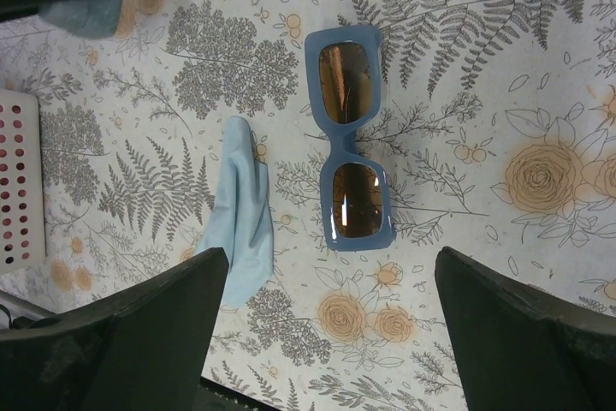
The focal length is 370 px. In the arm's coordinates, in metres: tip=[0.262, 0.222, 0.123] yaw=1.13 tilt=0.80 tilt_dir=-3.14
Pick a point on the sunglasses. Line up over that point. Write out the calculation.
Sunglasses: pixel (339, 147)
Spot straight below the gripper: (401, 209)
Error right in the picture ≈ -0.033 m
Error up in the picture ≈ 0.043 m
Picture right, in the arm's axes = (cos(yaw), sin(yaw)) = (cos(1.13), sin(1.13)) = (0.427, 0.904)
Picture up, in the arm's axes = (-sin(yaw), cos(yaw)) = (-0.904, 0.427)
Move = error right × picture right + error up × picture up = -0.033 × (0.427, 0.904) + 0.043 × (-0.904, 0.427) = (-0.053, -0.011) m
New position = tip + move = (0.262, 0.222) + (-0.053, -0.011) = (0.209, 0.211) m
Distance to move = √((-0.053)² + (-0.011)²) = 0.054 m
Lined up before moving (within 0.02 m)? 0.054 ≥ 0.02, so no
